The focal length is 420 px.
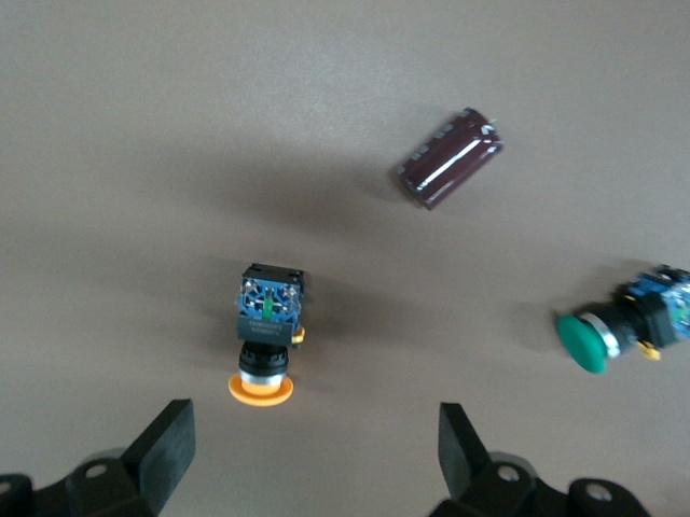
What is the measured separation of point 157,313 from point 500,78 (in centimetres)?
24.5

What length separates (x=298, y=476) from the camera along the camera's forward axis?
0.30 meters

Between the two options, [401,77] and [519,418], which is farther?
[519,418]

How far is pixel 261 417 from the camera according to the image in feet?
0.93

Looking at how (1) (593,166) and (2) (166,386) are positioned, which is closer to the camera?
(1) (593,166)

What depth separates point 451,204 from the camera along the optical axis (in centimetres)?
24.5

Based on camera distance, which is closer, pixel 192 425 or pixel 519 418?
pixel 192 425

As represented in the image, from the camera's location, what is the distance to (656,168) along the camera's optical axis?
241 millimetres

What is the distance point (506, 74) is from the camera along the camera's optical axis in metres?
0.23

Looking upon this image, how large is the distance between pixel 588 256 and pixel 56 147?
1.046 feet

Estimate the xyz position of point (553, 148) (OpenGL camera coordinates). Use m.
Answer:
(0.118, 0.064, -0.237)

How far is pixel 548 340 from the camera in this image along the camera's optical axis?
27.0 centimetres

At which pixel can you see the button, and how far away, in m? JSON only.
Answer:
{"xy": [264, 334], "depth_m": 0.235}

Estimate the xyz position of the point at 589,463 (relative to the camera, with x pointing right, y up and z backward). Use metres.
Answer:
(0.174, -0.147, -0.298)

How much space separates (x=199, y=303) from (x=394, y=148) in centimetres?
15.1

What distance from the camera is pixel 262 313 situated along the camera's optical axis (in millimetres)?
233

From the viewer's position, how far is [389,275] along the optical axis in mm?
257

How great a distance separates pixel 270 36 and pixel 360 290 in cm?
15.1
